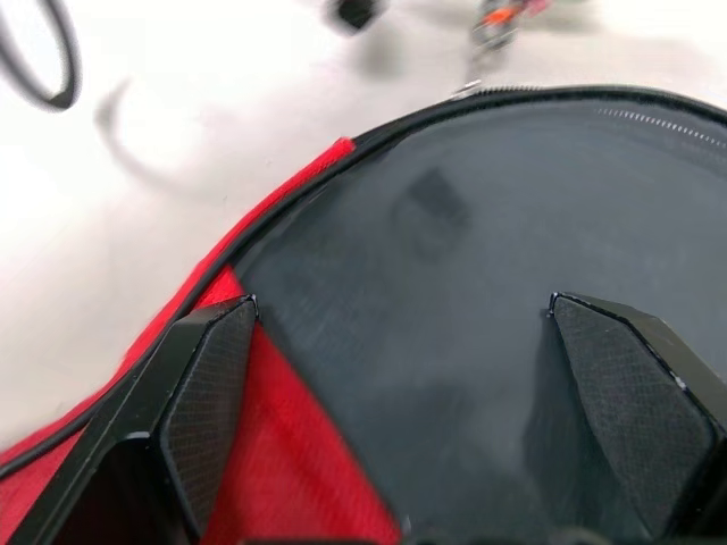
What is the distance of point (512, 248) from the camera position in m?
0.113

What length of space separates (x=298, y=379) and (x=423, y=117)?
0.083m

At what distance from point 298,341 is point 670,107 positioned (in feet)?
0.456

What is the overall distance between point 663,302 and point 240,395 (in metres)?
0.099

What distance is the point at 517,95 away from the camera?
0.440 feet

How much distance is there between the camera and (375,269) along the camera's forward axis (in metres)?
0.109

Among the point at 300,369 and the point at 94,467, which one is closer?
the point at 94,467

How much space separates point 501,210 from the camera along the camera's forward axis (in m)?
0.117

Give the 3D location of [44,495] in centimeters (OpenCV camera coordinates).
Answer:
(-3.8, 2.7, 5.4)

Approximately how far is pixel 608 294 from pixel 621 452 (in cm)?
4.2

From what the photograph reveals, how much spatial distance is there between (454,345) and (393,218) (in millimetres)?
36

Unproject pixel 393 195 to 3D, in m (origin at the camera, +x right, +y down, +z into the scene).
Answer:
(0.009, -0.020, 0.118)

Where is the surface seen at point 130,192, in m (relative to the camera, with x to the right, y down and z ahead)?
(-0.071, -0.025, 0.138)

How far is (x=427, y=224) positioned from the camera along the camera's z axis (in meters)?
0.115

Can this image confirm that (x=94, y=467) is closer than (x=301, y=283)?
Yes

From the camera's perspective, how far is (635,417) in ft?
0.236

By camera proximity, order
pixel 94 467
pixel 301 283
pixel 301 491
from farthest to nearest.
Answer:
pixel 301 283, pixel 301 491, pixel 94 467

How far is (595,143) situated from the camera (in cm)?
12.8

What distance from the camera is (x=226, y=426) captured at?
0.077m

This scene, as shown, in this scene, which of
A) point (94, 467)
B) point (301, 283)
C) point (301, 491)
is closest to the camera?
point (94, 467)

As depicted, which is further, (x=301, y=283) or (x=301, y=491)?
(x=301, y=283)

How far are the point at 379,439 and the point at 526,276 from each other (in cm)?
5.3

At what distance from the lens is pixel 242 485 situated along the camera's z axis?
0.269 feet
